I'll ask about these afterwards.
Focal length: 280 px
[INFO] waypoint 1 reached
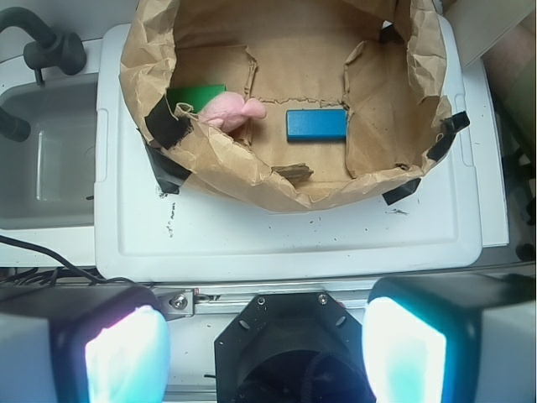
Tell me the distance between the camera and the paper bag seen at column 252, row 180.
Around 0.169 meters
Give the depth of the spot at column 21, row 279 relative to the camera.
Around 0.289 meters
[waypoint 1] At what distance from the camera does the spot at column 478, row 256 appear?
Around 0.273 meters
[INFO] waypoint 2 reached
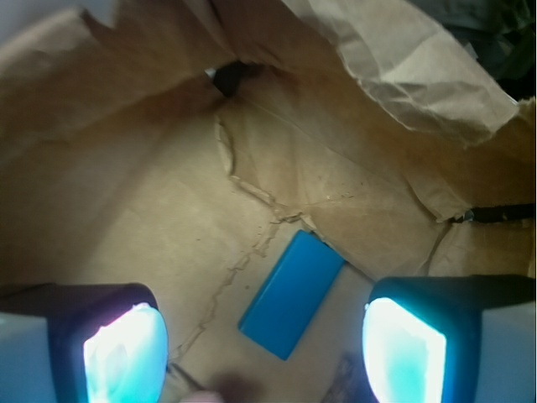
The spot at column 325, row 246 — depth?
Around 0.144 meters
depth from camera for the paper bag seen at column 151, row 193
Around 0.160 meters
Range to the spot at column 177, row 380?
Around 0.138 meters
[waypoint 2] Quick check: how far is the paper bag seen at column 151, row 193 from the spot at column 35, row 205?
Around 0.057 meters
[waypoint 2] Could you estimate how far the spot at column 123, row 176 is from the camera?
Around 0.157 meters
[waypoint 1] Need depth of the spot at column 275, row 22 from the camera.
Around 0.290 meters
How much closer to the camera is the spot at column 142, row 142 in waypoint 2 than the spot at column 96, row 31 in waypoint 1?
0.145 meters
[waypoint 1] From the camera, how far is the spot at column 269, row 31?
Around 0.295 meters
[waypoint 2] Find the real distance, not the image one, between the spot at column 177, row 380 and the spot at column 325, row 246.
Around 0.103 meters
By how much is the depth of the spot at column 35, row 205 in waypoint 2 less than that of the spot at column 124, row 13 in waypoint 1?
0.160 meters
